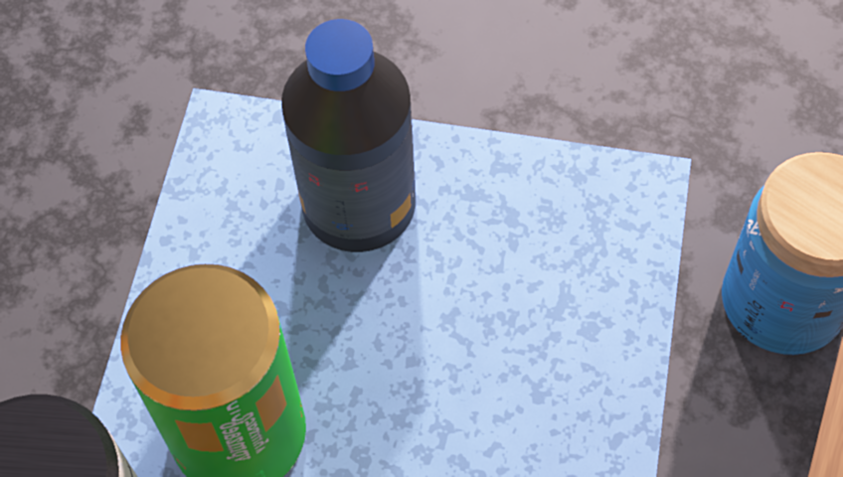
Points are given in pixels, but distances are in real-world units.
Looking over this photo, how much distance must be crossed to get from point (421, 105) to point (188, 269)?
22.4 centimetres

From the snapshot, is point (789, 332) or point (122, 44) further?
point (122, 44)

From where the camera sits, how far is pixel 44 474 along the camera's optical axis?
1.836 ft

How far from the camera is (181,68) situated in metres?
0.785

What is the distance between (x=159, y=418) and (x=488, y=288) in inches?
7.82

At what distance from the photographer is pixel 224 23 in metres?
0.799

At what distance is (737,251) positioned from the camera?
667 millimetres

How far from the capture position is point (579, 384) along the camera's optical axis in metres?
0.690

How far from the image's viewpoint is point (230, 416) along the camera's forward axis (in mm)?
576

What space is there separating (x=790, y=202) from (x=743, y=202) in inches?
4.51

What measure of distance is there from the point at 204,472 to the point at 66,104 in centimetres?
24.9

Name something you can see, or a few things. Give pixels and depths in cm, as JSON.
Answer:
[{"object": "bottle", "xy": [350, 139], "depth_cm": 63.8}]

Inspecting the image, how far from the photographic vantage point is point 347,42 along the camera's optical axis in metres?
0.619

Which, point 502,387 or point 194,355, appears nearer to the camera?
point 194,355

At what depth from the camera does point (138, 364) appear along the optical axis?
22.36 inches

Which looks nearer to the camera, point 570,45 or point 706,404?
point 706,404

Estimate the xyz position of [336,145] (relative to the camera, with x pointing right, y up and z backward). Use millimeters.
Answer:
(-39, 42, -639)

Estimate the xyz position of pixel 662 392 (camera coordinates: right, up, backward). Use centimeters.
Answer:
(11.8, -7.5, -68.7)
